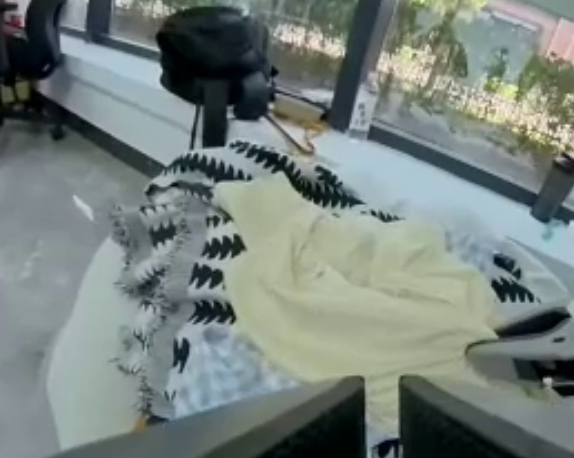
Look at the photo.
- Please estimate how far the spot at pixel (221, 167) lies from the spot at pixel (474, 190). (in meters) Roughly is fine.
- ~0.75 metres
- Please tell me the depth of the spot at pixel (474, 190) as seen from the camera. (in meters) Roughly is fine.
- ~0.90 metres
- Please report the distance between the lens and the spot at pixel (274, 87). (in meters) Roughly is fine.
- ~1.23 metres
